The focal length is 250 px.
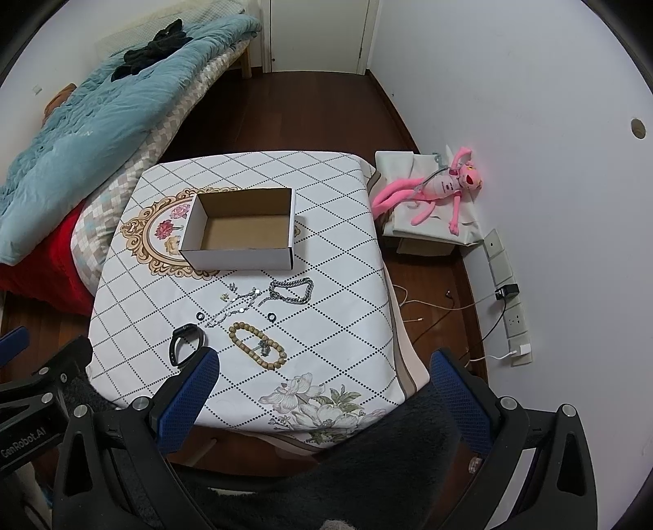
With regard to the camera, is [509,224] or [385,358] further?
[509,224]

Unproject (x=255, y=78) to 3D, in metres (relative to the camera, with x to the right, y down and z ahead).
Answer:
(-0.603, -1.747, 1.637)

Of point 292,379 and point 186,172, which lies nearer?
point 292,379

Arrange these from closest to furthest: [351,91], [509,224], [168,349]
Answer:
[168,349], [509,224], [351,91]

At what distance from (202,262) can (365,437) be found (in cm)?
37.6

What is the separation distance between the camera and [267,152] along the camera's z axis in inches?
21.43

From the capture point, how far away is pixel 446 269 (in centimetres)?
95.8

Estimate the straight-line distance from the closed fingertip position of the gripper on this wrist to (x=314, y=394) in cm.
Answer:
25.4

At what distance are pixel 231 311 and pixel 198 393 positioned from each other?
12.41 inches

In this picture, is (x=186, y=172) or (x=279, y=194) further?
(x=186, y=172)

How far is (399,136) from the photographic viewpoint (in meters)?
1.36

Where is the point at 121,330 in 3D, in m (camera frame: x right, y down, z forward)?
(-0.373, 0.098, 0.346)

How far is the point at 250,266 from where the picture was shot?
1.329 ft

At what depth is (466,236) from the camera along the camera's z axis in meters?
0.80

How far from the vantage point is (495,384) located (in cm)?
66.2

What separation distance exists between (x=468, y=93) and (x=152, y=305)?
46.03 inches

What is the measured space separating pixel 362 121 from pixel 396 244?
3.334 feet

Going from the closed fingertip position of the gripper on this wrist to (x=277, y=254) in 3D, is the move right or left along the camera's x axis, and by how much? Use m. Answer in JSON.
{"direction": "left", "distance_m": 0.071}

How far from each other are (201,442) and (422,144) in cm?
161.3

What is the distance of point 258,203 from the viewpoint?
0.43m

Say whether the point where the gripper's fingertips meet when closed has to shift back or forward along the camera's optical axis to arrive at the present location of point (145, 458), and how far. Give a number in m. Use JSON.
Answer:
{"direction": "back", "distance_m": 0.090}

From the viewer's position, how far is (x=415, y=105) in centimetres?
109.0

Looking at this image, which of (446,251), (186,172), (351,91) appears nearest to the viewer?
(186,172)

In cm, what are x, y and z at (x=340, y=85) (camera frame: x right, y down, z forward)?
(14.0, -159.6, 163.7)

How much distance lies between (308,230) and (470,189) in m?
0.64

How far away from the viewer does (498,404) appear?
0.06 metres

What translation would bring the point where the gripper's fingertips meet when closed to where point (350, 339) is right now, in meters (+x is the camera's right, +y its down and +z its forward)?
(0.039, 0.059, 0.252)
